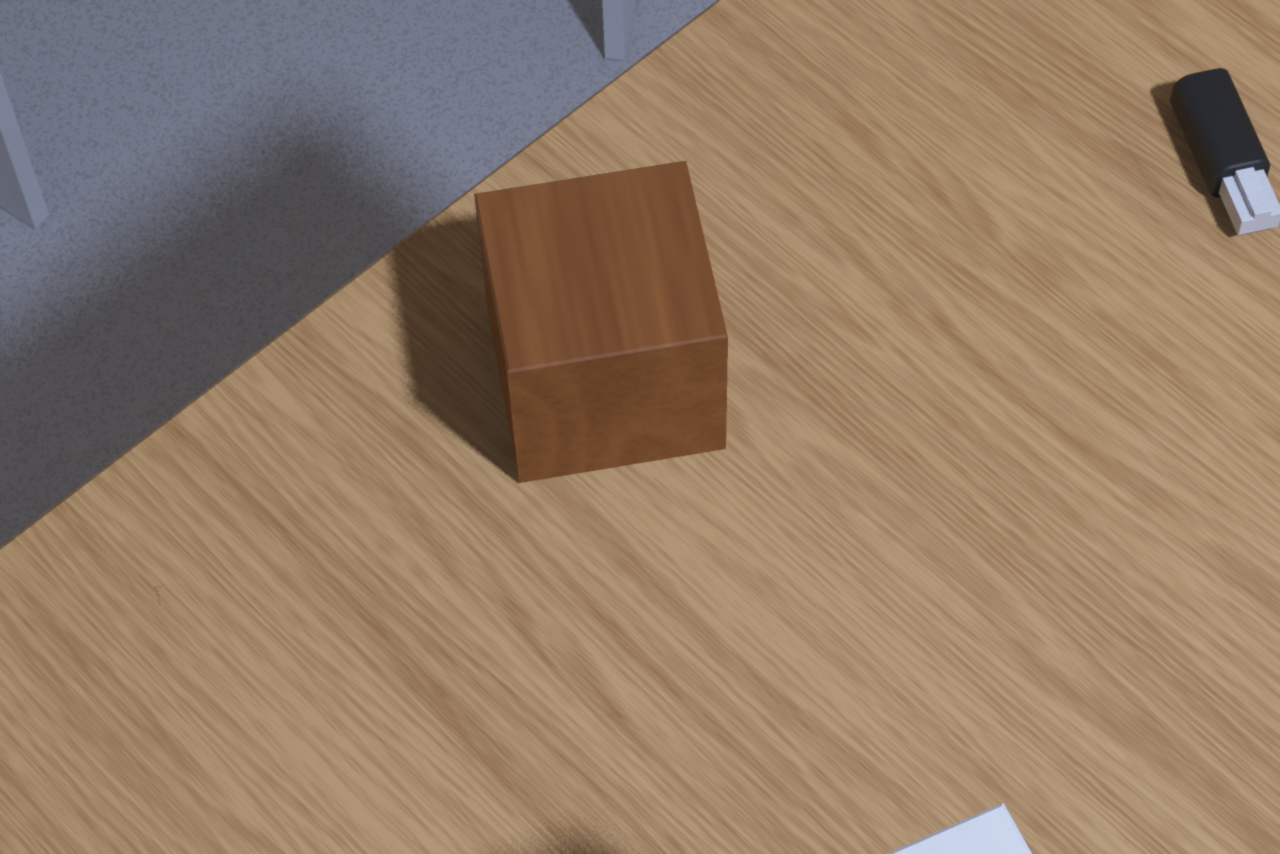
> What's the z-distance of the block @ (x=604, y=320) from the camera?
The camera is 676 millimetres from the block @ (x=604, y=320).
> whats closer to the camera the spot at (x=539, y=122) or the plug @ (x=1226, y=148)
The plug @ (x=1226, y=148) is closer to the camera.
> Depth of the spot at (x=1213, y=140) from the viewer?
Looks like 751 millimetres.
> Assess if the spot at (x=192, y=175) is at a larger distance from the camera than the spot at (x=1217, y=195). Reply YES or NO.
YES
